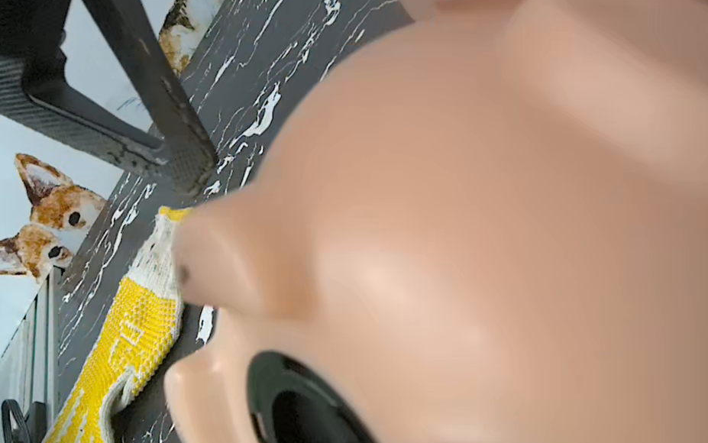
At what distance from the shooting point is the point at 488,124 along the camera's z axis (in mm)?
70

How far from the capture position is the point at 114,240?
47.3 cm

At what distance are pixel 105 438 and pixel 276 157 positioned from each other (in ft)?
0.956

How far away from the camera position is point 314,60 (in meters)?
0.330

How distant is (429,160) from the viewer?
0.070 metres

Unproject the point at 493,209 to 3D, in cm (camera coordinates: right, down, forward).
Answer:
(1.7, -0.1, 6.7)

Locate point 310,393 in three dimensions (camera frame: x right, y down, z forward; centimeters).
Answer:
(-0.7, 2.4, 7.9)

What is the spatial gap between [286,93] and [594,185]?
0.294 m

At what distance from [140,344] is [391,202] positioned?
0.301 m

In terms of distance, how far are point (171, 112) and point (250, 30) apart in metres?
0.349

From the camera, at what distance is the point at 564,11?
6.9 cm

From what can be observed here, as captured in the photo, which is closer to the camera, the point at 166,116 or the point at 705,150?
the point at 705,150

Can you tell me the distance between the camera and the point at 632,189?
6.6 centimetres

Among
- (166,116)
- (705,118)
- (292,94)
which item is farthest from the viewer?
(292,94)

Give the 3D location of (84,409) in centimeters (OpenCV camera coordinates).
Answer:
(-19.4, 12.6, 34.8)

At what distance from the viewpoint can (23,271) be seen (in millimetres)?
583

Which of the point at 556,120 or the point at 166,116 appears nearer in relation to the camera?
the point at 556,120

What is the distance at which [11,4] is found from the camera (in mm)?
115

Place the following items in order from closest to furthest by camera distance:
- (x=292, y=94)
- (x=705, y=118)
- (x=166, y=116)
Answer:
1. (x=705, y=118)
2. (x=166, y=116)
3. (x=292, y=94)

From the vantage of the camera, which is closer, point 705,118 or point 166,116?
point 705,118

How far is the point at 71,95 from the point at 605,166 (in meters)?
0.128

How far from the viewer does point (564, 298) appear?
0.065m
